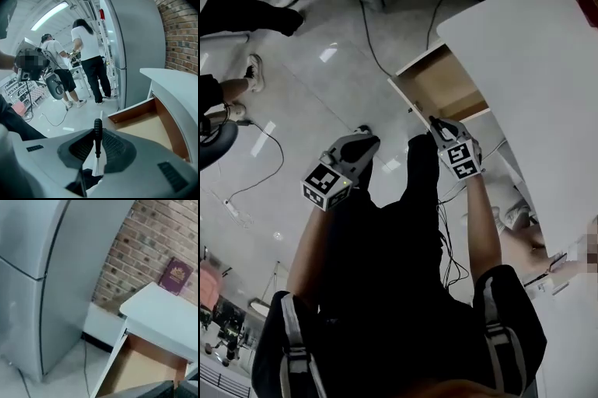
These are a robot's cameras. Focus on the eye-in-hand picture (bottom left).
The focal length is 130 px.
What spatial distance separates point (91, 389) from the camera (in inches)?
33.31

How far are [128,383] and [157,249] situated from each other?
30.84 inches

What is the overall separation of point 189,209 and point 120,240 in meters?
0.494

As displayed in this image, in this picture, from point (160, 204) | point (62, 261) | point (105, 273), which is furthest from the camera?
point (105, 273)

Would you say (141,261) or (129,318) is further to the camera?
(141,261)

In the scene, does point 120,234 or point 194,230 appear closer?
point 194,230

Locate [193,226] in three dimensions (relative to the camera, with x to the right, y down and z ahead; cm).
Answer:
(52.0, -48.8, 65.5)

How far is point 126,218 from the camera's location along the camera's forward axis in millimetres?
852

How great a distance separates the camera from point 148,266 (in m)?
0.858

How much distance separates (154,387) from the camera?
3.07 inches

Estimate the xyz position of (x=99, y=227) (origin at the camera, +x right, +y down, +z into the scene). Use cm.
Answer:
(-2.2, -33.5, 65.4)

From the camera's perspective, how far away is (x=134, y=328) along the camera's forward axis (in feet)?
1.431

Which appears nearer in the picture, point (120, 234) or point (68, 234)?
point (68, 234)

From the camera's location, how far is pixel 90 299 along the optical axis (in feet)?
3.423

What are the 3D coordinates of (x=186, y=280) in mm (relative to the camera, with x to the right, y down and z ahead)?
(521, -135, 716)

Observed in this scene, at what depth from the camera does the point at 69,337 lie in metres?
0.994

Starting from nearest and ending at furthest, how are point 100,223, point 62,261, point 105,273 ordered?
point 62,261
point 100,223
point 105,273

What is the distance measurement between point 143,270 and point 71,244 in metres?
0.508

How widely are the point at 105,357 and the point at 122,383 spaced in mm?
672

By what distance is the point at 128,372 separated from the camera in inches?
19.37

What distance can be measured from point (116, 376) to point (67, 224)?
22.58 inches

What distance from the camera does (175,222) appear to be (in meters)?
0.706

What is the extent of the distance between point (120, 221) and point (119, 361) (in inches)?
29.83
